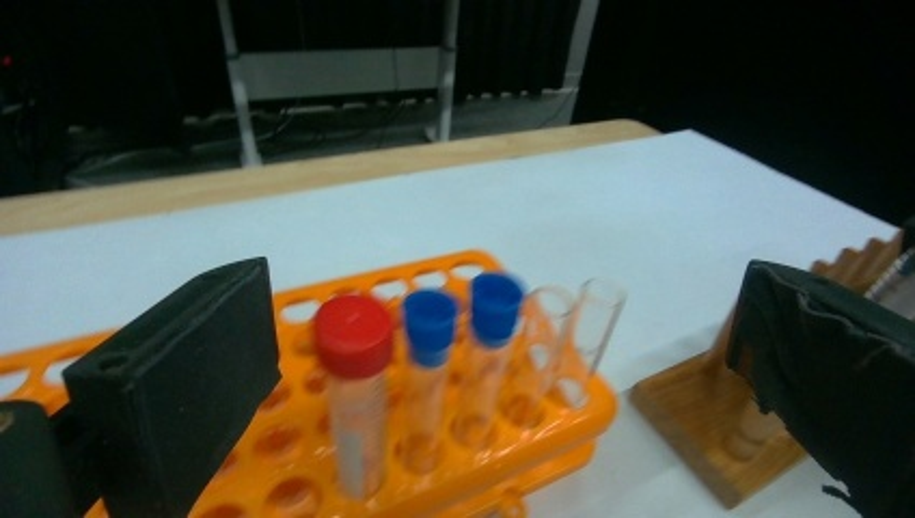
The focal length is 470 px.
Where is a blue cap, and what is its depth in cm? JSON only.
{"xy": [430, 307], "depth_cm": 13.2}
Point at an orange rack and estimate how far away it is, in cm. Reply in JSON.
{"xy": [275, 480], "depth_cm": 15.8}
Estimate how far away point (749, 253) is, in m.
0.39
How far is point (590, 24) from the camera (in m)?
2.60
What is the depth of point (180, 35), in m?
1.76
